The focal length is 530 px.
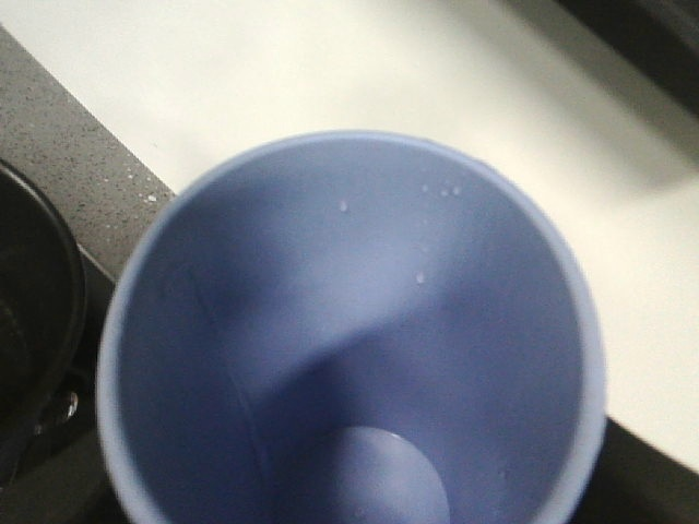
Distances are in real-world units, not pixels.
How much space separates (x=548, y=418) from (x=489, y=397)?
0.023 meters

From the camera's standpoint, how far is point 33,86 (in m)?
0.445

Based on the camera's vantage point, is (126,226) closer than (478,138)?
No

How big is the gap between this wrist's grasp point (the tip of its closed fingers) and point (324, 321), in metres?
0.020

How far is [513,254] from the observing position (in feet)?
0.302

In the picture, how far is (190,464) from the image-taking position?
3.11 inches

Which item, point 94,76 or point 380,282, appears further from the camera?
point 94,76

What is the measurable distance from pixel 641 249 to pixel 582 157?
5.9cm

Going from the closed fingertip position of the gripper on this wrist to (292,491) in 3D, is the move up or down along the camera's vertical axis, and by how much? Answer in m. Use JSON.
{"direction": "down", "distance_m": 0.032}

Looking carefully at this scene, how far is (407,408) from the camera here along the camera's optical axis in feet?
0.461

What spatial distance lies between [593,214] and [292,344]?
22.4 centimetres

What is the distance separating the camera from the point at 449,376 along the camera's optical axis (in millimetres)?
101

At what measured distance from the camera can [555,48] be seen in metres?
0.268

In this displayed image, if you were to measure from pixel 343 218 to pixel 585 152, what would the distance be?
0.714 feet

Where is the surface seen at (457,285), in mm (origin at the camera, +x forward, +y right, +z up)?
(108, 21, -7)

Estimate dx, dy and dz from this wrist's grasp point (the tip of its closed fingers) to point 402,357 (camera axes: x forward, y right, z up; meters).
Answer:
(0.014, 0.011, 0.006)

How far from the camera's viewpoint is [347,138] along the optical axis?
9.2 cm

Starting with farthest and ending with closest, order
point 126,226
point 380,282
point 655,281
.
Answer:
point 126,226
point 655,281
point 380,282

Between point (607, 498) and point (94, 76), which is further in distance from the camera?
point (94, 76)

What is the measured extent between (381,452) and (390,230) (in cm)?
7.1

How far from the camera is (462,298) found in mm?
108

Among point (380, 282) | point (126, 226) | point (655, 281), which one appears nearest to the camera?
point (380, 282)

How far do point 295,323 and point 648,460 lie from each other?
2.99 inches

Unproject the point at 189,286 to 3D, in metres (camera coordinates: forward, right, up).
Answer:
(0.093, -0.028, -0.006)

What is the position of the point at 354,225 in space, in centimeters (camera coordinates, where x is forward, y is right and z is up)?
(10.8, 0.0, 0.5)

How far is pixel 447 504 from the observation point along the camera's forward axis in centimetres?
9.8

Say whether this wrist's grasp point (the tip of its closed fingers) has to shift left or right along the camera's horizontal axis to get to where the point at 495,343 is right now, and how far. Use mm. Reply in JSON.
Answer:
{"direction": "right", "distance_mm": 26}
